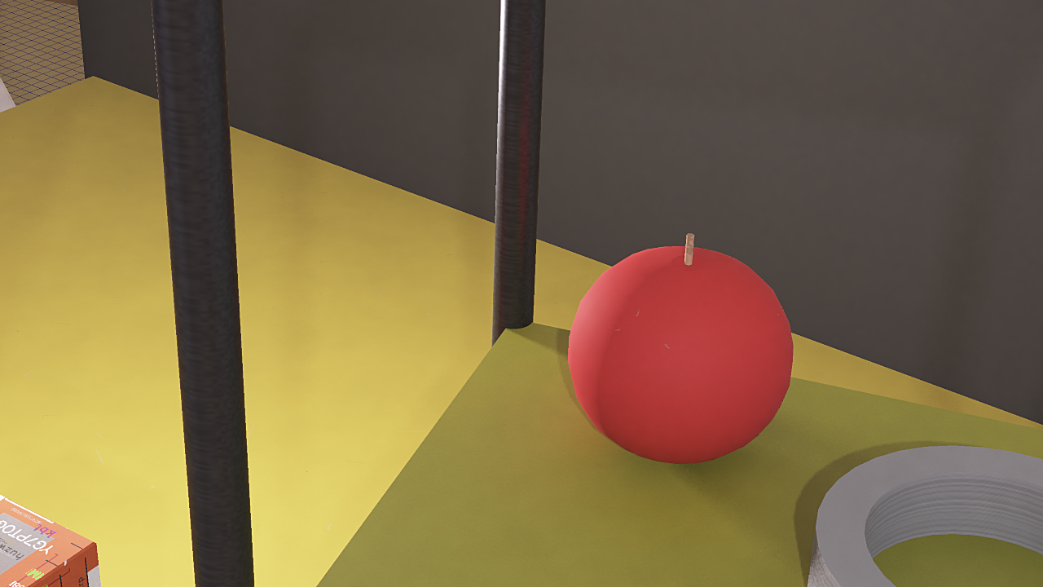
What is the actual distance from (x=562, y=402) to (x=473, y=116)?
759mm

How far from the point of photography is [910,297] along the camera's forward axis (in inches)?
46.87

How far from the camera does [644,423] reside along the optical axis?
0.563m

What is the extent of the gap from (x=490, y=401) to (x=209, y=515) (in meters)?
0.188

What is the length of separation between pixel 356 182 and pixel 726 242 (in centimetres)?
33.7

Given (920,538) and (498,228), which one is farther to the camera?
(498,228)

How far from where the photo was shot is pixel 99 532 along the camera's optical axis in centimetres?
103.8

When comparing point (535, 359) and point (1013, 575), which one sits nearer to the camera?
point (1013, 575)

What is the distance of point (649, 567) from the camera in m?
0.546

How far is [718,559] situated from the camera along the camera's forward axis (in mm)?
550

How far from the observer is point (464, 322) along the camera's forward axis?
125.9cm

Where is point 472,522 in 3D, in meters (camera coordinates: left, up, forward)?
(0.016, -0.072, 0.563)

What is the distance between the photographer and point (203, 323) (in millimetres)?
421

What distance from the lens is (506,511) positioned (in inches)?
22.37

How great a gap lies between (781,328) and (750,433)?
0.035 metres

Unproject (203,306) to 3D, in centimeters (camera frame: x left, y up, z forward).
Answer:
(7.5, -0.3, 41.9)

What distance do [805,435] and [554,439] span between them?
8.6cm

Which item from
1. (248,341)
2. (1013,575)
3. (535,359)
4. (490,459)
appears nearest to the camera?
(1013,575)

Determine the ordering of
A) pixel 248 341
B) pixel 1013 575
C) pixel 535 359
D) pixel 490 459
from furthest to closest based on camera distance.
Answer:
pixel 248 341, pixel 535 359, pixel 490 459, pixel 1013 575

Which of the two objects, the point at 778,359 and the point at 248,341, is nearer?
the point at 778,359

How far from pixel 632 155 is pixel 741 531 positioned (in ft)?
2.435

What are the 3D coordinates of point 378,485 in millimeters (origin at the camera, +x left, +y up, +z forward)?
(87, -117, 1087)

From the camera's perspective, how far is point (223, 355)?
16.82 inches
